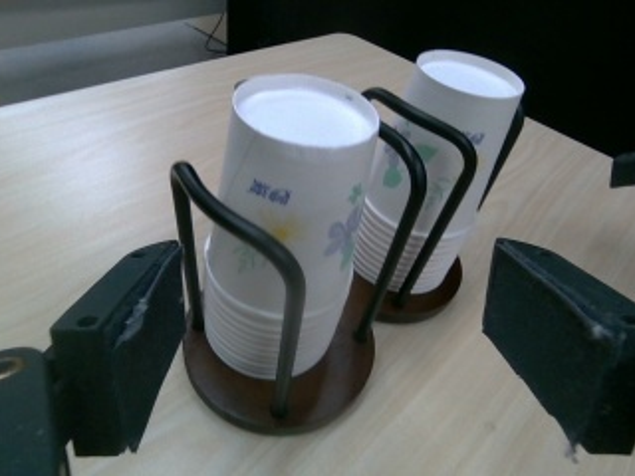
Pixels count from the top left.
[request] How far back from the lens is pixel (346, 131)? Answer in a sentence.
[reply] In this image, the depth of pixel (346, 131) is roughly 14.9 centimeters.
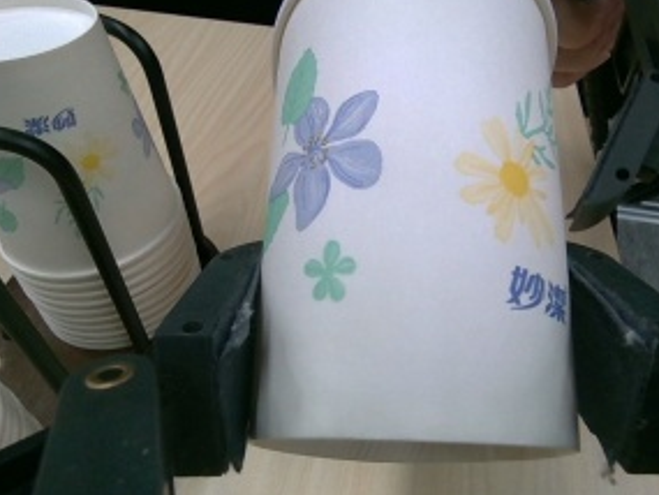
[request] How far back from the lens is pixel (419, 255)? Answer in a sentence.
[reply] In this image, the depth of pixel (419, 255) is roughly 6.4 centimeters.
